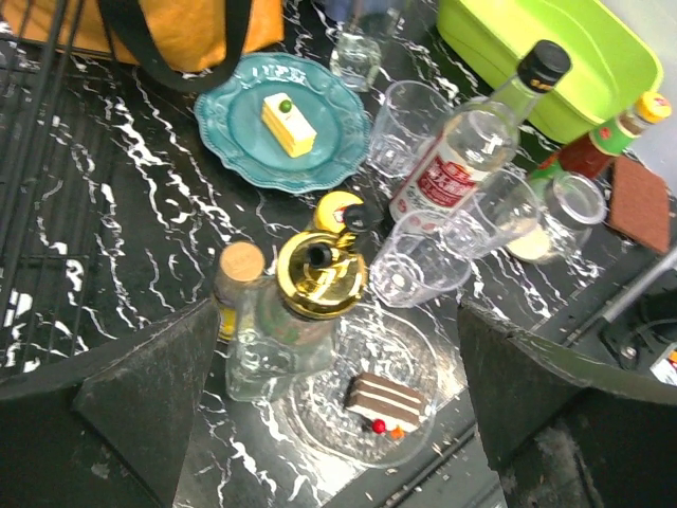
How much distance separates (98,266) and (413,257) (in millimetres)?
326

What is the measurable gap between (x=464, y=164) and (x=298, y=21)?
38.9 centimetres

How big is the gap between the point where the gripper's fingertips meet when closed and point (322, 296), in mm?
8

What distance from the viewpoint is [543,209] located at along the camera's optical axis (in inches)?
18.20

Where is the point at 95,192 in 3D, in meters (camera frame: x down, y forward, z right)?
(-0.066, 0.411, -0.246)

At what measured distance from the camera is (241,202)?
0.452 metres

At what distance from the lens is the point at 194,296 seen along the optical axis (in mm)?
398

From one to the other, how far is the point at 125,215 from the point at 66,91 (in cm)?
16.6

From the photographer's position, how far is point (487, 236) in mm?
454

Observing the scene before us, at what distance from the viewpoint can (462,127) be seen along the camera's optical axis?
347 millimetres

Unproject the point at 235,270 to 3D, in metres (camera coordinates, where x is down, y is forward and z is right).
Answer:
(0.008, 0.263, -0.067)

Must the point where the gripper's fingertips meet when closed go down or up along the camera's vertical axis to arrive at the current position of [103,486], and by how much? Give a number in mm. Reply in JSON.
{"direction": "down", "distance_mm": 25}

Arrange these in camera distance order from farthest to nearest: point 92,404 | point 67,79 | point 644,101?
point 67,79
point 644,101
point 92,404

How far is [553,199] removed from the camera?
0.448m

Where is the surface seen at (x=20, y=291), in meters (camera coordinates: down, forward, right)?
(0.030, 0.358, -0.281)

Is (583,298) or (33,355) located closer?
(33,355)

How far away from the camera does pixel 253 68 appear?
506 mm

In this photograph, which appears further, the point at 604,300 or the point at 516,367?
the point at 604,300

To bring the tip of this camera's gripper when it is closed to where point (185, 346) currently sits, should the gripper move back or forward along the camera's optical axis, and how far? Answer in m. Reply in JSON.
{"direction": "back", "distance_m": 0.030}

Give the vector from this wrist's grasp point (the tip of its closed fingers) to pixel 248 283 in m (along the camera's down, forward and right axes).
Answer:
(-0.004, 0.108, -0.055)

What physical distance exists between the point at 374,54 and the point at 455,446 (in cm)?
46.2

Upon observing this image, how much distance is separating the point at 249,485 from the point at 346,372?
0.132m

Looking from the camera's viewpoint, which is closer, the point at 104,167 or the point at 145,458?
the point at 145,458

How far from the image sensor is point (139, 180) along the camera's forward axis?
429 mm

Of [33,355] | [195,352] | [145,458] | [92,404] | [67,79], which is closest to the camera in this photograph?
[92,404]

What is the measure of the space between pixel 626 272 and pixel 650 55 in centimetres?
38.6

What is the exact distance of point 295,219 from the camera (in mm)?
462
